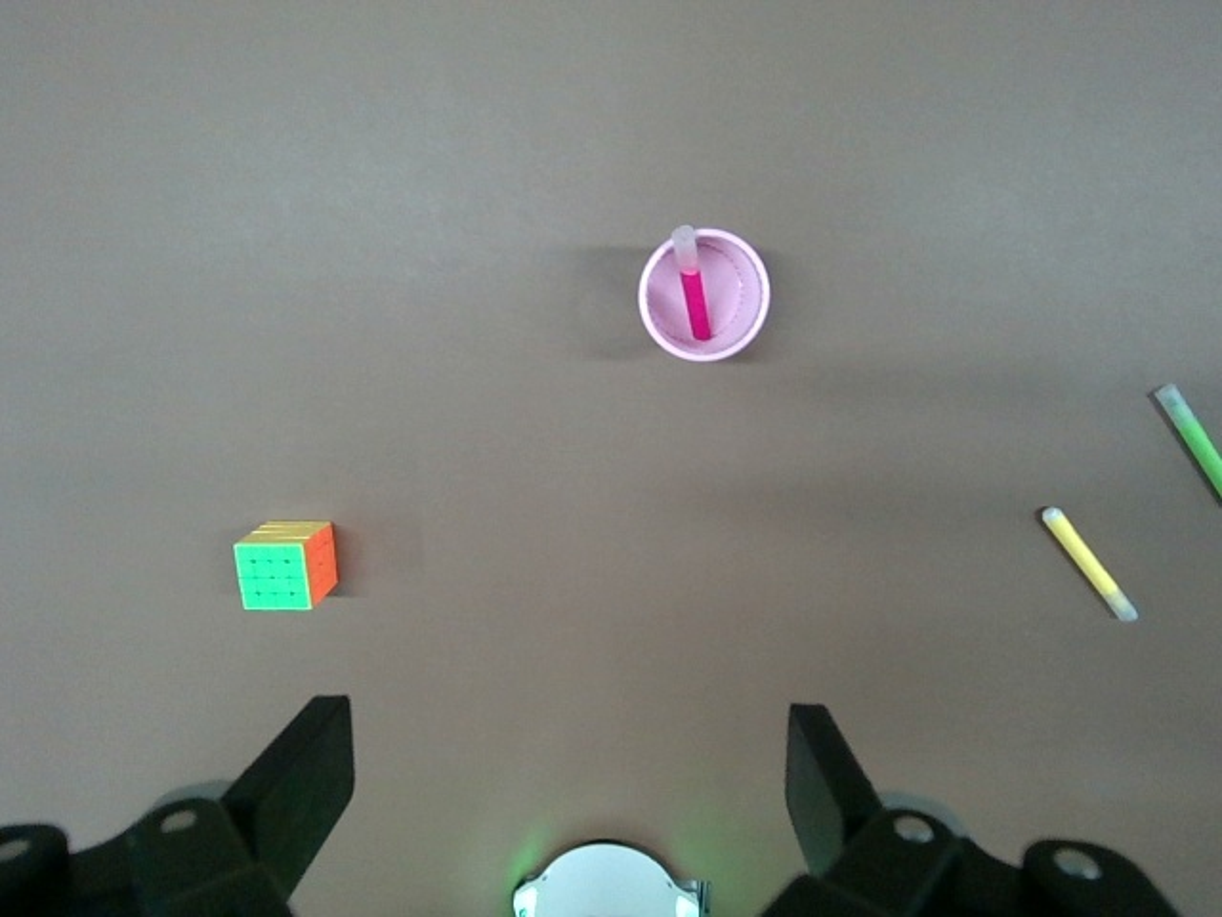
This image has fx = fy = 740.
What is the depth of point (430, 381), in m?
0.627
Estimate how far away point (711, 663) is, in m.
0.685
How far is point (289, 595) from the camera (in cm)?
61.8
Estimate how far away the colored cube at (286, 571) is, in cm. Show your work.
True span ~ 7.7 cm
Edge pixels: (286, 522), (286, 610)
Span in pixels = 610 - 522 = 88 px
Distance from the camera = focal length * true span / span in pixels = 740 * 7.7 / 88 = 64.8 cm
